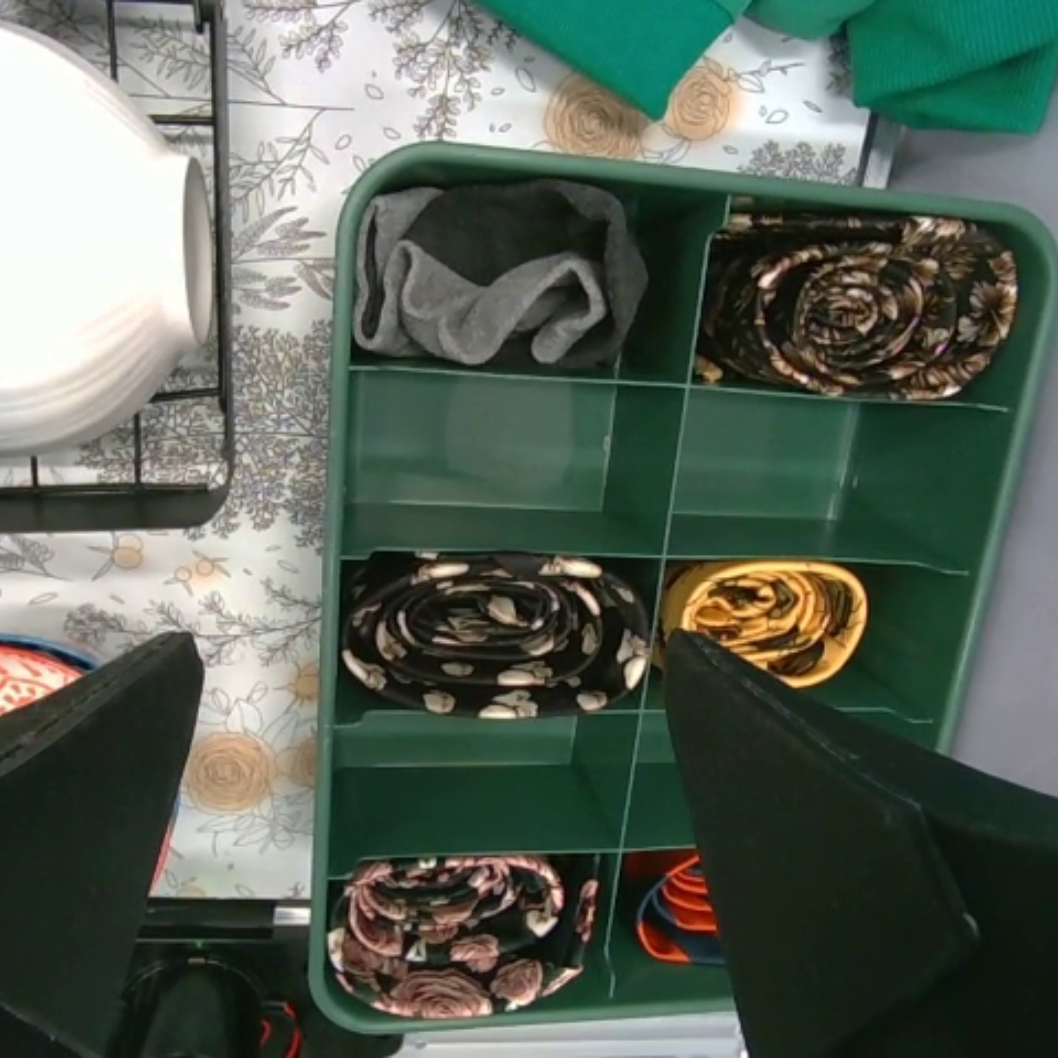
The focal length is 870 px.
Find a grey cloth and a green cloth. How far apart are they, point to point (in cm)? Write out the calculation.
Grey cloth: pixel (477, 274), depth ≈ 29.2 cm
Green cloth: pixel (937, 65), depth ≈ 29.0 cm
Difference in the image plane ≈ 17.1 cm
Depth difference = 29.2 − 29.0 = 0.2 cm
Straight-line distance = √(difference in the image plane² + depth difference²) = √(17.1² + 0.2²) = 17.1 cm
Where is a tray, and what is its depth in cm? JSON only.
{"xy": [649, 468], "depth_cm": 31.5}
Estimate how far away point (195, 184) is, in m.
0.244
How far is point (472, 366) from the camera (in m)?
0.285
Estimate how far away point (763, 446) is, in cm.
36.8
